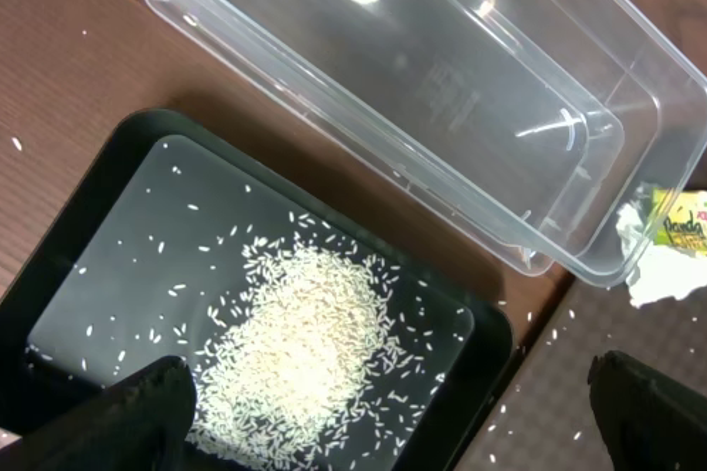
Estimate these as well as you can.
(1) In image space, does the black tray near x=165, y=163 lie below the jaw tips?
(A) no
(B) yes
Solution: A
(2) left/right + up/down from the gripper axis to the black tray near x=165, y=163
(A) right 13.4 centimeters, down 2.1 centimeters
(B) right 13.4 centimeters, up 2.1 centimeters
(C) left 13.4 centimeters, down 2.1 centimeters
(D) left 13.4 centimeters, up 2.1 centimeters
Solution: C
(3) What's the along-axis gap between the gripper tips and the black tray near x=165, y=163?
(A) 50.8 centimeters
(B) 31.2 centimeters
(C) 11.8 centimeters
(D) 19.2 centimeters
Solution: D
